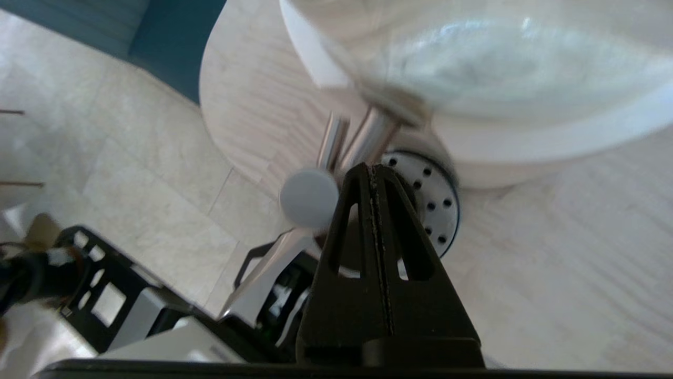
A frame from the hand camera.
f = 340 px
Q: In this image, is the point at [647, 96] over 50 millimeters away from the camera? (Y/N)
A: Y
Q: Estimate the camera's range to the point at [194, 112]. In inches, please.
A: ~57.0 inches
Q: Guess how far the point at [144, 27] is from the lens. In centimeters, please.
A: ~100.0 centimeters
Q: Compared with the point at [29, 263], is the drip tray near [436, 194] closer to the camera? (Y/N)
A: Y
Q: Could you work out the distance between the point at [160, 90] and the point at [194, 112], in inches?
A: ~9.6 inches
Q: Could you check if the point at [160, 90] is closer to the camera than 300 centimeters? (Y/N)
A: Y
